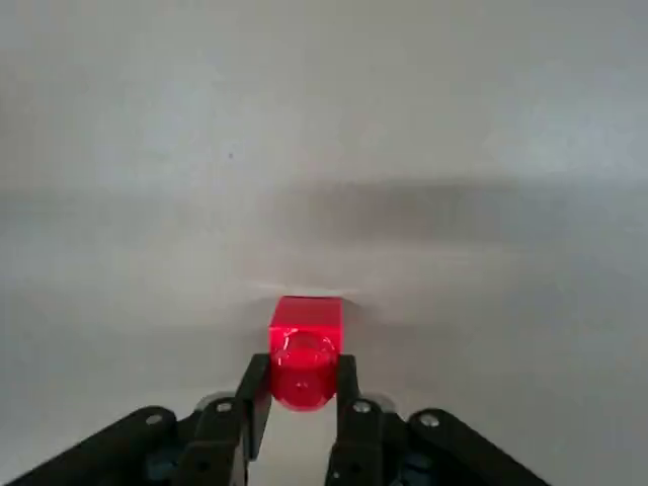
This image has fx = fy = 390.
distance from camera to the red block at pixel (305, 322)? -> I'd estimate 16.0 centimetres.
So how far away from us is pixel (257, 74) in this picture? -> 17.6 centimetres.
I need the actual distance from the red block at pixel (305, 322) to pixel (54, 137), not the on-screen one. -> I'd say 14.8 centimetres.
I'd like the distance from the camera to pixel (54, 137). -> Approximately 18.4 centimetres.
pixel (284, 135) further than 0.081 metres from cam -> yes
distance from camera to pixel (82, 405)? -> Depth: 20.7 centimetres.
